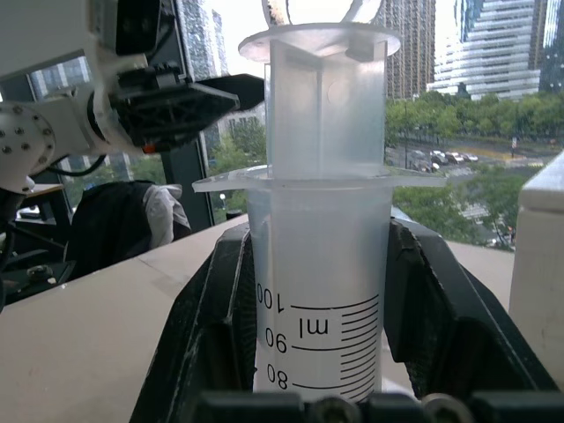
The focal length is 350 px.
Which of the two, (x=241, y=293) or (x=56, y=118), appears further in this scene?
(x=56, y=118)

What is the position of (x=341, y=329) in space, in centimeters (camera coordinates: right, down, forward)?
(1.4, 2.6, 7.8)

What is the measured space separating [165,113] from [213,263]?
18.9 centimetres

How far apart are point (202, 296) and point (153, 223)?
1077 mm

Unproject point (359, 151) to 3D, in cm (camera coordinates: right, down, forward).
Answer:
(1.8, -1.3, 7.6)

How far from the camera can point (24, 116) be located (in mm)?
264

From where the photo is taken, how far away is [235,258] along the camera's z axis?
0.075 metres

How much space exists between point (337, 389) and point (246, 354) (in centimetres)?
2.7

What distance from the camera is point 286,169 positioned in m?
0.078

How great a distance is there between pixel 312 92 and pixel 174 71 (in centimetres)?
19.0

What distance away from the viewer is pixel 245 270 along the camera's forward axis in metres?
0.075

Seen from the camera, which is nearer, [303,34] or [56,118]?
[303,34]

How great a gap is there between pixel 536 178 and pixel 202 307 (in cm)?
34.0

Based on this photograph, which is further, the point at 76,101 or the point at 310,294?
the point at 76,101

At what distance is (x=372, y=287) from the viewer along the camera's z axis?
79 millimetres

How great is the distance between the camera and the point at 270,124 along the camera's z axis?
8.0 centimetres

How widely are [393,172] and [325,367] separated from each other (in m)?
0.048

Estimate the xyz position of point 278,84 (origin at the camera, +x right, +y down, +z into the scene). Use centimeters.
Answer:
(0.0, -2.8, 7.7)

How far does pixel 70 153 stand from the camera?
0.921 ft

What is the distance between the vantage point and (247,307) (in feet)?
0.242

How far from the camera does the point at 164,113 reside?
23.5 centimetres
